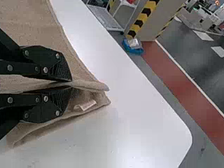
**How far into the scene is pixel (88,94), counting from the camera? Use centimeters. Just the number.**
27.6

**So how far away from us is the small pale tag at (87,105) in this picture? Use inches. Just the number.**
10.1

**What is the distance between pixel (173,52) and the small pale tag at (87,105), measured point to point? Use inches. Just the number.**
126.2

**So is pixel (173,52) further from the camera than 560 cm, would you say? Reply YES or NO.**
NO

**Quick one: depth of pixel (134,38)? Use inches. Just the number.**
94.9

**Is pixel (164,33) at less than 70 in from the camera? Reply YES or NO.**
NO

